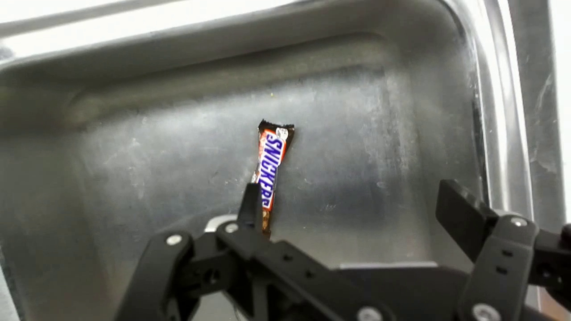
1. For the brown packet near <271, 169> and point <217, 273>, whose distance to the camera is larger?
the brown packet near <271, 169>
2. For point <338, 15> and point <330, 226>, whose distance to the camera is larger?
point <330, 226>
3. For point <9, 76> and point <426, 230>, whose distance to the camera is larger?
point <426, 230>
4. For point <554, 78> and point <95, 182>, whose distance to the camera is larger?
point <95, 182>
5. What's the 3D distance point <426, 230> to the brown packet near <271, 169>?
about 0.186 meters
